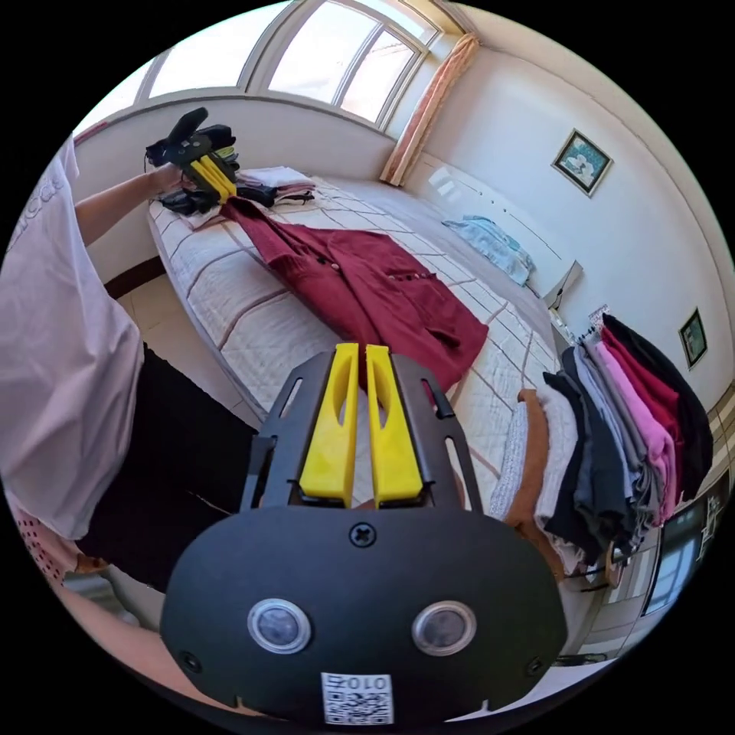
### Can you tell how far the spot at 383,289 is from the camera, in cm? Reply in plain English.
From the viewpoint of this photo, the spot at 383,289 is 50.3 cm away.

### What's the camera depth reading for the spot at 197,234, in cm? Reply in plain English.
The spot at 197,234 lies at roughly 43.3 cm from the camera.

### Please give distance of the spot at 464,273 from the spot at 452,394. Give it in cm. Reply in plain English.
Straight-line distance, the spot at 464,273 to the spot at 452,394: 80.5 cm.

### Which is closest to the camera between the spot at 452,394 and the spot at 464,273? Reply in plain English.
Looking at the spot at 452,394 and the spot at 464,273, the camera sits closer to the spot at 452,394.

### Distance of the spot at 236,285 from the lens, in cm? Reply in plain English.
The range from the camera to the spot at 236,285 is 39.5 cm.

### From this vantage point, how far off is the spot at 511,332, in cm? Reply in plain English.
From the look of it, the spot at 511,332 is 77.7 cm from the camera.

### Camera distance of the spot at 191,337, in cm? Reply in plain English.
The spot at 191,337 has a depth from the camera of 101.5 cm.

